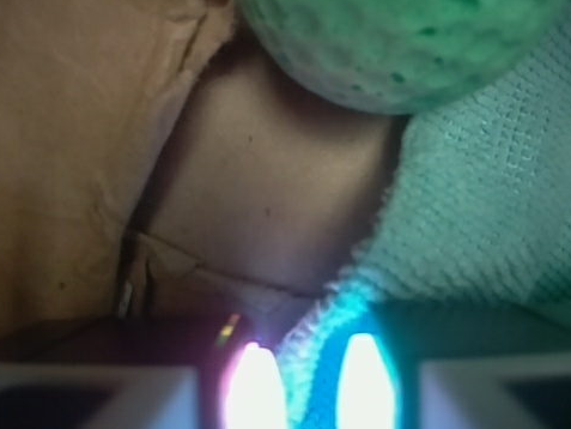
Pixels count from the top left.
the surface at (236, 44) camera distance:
6.1 cm.
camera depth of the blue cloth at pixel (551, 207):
6.4 cm.
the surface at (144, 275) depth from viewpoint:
6.8 cm.
